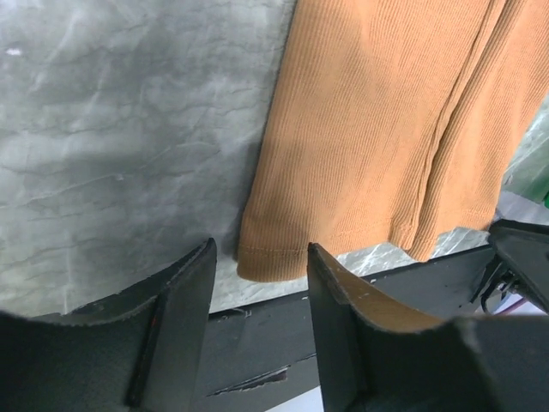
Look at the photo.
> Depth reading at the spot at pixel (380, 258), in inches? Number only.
9.3
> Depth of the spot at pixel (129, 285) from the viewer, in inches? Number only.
5.5
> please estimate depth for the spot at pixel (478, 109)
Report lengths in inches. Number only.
7.4
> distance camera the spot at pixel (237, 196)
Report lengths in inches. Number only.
5.7
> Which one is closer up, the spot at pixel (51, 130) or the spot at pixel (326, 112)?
spot at pixel (51, 130)
